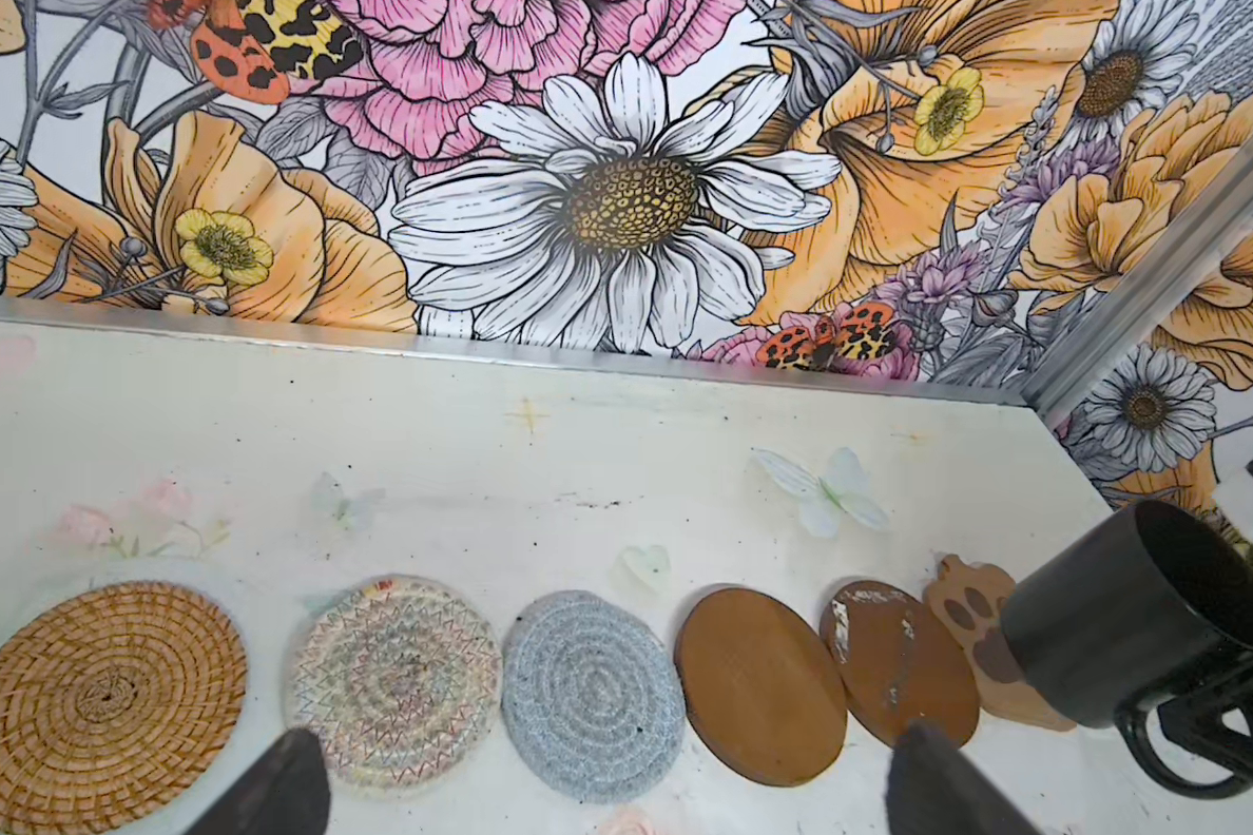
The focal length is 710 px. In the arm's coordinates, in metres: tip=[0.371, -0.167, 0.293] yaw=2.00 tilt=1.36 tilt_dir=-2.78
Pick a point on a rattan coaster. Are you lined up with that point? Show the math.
Rattan coaster: pixel (107, 698)
Spot straight below the gripper: below the image
Gap right in the image ≈ -0.147 m
Gap up in the image ≈ 0.122 m
Image right, in the arm's axes = (cos(yaw), sin(yaw)) = (cos(2.00), sin(2.00)) = (-0.416, 0.909)
Image up, in the arm's axes = (-sin(yaw), cos(yaw)) = (-0.909, -0.416)
Move = gap right * image right + gap up * image up = -0.147 * (-0.416, 0.909) + 0.122 * (-0.909, -0.416) = (-0.050, -0.184) m
Goal = tip + move = (0.371, -0.167) + (-0.050, -0.184) = (0.321, -0.351) m
Distance to move = sqrt((-0.050)^2 + (-0.184)^2) = 0.191 m
Lined up (within 0.02 m)? 0.191 >= 0.02, so no
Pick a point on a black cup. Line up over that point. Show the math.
Black cup: pixel (1140, 615)
Spot straight below the gripper: below the image
Gap right in the image ≈ 0.315 m
Gap up in the image ≈ 0.156 m
Image right, in the arm's axes = (cos(yaw), sin(yaw)) = (cos(2.00), sin(2.00)) = (-0.416, 0.909)
Image up, in the arm's axes = (-sin(yaw), cos(yaw)) = (-0.909, -0.416)
Move = gap right * image right + gap up * image up = 0.315 * (-0.416, 0.909) + 0.156 * (-0.909, -0.416) = (-0.273, 0.221) m
Goal = tip + move = (0.371, -0.167) + (-0.273, 0.221) = (0.098, 0.054) m
Distance to move = sqrt((-0.273)^2 + 0.221^2) = 0.351 m
Lined up before the move (within 0.02 m)? 0.351 >= 0.02, so no
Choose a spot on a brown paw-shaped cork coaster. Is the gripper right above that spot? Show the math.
Brown paw-shaped cork coaster: pixel (902, 663)
Spot straight below the gripper: below the image
Gap right in the image ≈ 0.291 m
Gap up in the image ≈ 0.206 m
Image right, in the arm's axes = (cos(yaw), sin(yaw)) = (cos(2.00), sin(2.00)) = (-0.416, 0.909)
Image up, in the arm's axes = (-sin(yaw), cos(yaw)) = (-0.909, -0.416)
Move = gap right * image right + gap up * image up = 0.291 * (-0.416, 0.909) + 0.206 * (-0.909, -0.416) = (-0.308, 0.179) m
Goal = tip + move = (0.371, -0.167) + (-0.308, 0.179) = (0.063, 0.012) m
Distance to move = sqrt((-0.308)^2 + 0.179^2) = 0.356 m
Lined up (within 0.02 m)? 0.356 >= 0.02, so no
